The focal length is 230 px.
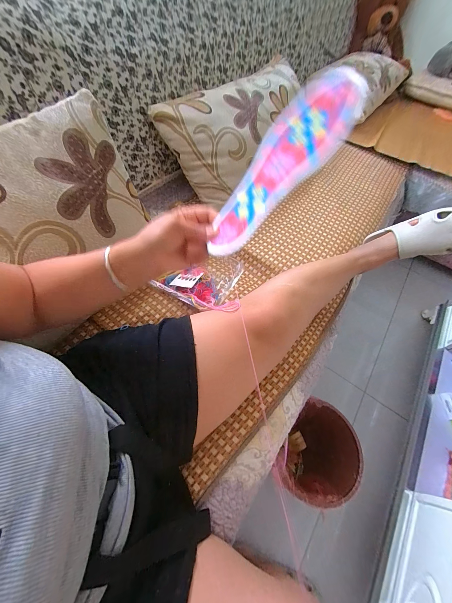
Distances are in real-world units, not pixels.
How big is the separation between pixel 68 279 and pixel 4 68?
1.374ft

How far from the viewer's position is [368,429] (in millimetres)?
910

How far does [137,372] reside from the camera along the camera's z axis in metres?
0.368

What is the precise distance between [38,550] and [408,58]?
2313 millimetres

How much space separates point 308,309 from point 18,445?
0.488m

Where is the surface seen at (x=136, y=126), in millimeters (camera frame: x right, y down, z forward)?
(-232, -453, 594)

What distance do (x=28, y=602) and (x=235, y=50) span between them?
124.8 cm

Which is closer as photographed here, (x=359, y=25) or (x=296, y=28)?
(x=296, y=28)

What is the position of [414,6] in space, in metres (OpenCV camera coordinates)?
(1.057, -1.658, 1.288)

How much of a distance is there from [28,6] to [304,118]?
21.92 inches

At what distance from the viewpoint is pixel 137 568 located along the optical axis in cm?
27.3

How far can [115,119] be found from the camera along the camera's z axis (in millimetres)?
556

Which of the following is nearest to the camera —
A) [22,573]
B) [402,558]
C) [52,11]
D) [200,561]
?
[22,573]

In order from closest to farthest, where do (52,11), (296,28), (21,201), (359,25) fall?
(21,201)
(52,11)
(296,28)
(359,25)

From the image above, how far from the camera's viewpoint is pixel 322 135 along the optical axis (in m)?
0.269

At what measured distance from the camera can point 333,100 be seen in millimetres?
274

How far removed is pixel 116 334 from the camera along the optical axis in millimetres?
430

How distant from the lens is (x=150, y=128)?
2.072 feet

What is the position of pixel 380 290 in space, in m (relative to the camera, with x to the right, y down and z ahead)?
(0.997, -0.069, 1.484)

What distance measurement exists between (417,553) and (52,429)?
33.61 inches

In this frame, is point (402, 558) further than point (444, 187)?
No

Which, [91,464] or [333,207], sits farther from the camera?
[333,207]

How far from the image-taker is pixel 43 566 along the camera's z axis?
0.167m
